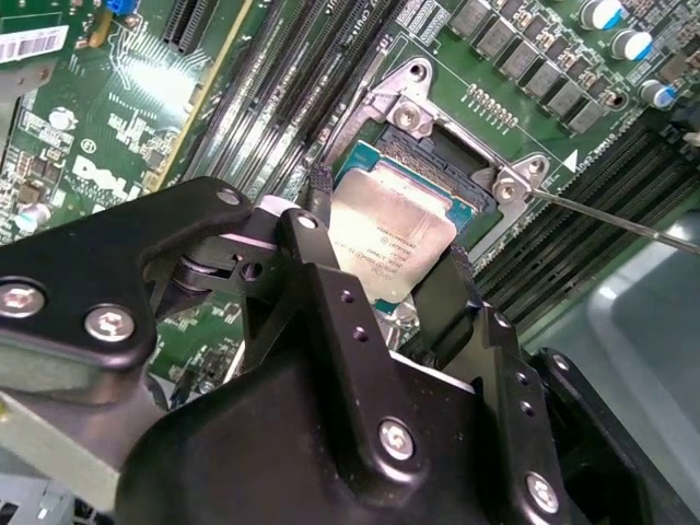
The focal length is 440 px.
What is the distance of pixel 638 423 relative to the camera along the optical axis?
0.147 m

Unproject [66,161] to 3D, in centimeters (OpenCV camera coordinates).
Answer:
(-10.5, -3.7, 16.0)

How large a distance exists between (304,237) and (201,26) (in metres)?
0.080

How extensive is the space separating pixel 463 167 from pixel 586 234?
0.059 m

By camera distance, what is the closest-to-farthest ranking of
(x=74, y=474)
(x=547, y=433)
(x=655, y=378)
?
(x=74, y=474), (x=547, y=433), (x=655, y=378)

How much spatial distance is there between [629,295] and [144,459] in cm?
18.7

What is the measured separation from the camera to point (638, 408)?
0.491 feet

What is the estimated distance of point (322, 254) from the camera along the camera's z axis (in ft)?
0.327

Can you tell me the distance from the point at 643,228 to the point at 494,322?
4.9cm

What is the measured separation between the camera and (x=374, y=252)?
14.5 cm

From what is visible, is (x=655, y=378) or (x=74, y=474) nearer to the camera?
(x=74, y=474)

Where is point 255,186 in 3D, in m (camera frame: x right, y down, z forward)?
(-0.034, -0.027, 0.162)

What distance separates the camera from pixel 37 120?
0.497 ft

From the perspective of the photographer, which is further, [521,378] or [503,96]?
[503,96]

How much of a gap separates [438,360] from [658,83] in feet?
0.378

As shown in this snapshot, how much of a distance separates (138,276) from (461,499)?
6.2 cm

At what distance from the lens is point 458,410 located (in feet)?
0.277

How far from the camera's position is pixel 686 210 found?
16.6cm

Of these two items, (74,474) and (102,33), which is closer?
(74,474)

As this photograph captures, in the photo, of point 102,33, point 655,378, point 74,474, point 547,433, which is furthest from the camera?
point 655,378

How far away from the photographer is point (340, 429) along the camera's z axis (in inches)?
2.47

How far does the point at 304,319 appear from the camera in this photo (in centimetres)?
8.6

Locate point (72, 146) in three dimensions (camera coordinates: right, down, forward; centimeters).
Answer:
(-10.1, -4.2, 15.7)
